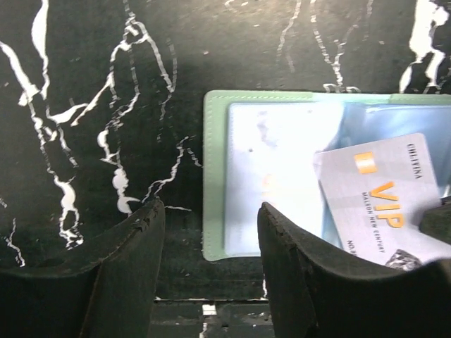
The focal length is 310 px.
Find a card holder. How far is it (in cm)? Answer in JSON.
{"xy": [380, 116], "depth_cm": 16.5}
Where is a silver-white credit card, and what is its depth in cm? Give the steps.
Location: (376, 177)
Endpoints: (334, 219), (438, 192)
Span in pixels = √((438 − 334)² + (219 − 192)²) = 107 px
Real span ≈ 5.4 cm
Depth = focal length × real span ÷ span in pixels = 310 × 5.4 ÷ 107 = 15.6 cm
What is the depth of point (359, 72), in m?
0.163
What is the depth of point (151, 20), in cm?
15.0
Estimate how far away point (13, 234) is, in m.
0.190
